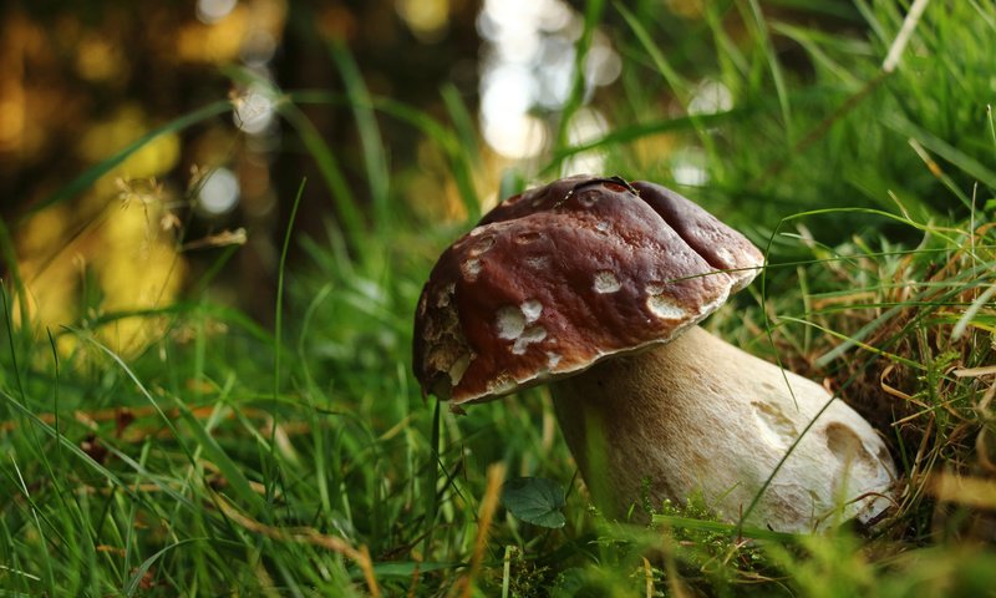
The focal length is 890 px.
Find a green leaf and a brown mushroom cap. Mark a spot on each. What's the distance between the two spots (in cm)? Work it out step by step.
Green leaf: pixel (534, 501), depth ≈ 22.9 cm
Brown mushroom cap: pixel (570, 285), depth ≈ 21.3 cm
Difference across the image ≈ 5.6 cm
Depth difference = 22.9 − 21.3 = 1.6 cm
Straight-line distance = √(difference across the image² + depth difference²) = √(5.6² + 1.6²) = 5.8 cm
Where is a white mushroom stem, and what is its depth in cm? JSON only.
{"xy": [722, 436], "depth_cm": 23.5}
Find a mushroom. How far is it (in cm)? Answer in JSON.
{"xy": [641, 355], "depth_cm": 24.1}
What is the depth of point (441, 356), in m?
0.227
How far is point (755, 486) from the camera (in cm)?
22.6
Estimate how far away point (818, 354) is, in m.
0.286
